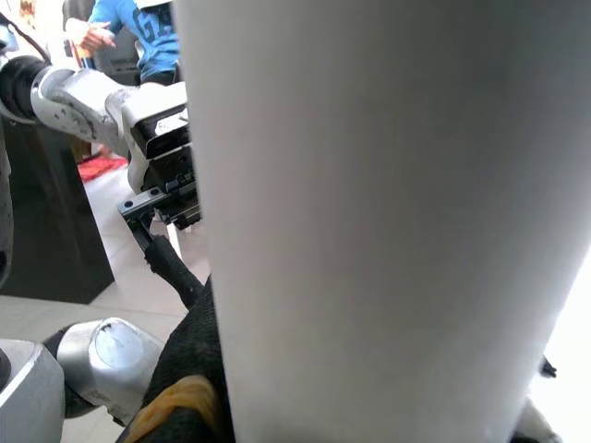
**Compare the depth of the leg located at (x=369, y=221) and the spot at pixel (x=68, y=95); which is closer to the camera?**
The leg located at (x=369, y=221)

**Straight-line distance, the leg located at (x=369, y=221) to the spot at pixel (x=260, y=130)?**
~0.7 inches

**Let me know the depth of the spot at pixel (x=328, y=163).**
~1.7 inches

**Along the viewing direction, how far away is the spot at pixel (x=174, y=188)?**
~8.4 inches

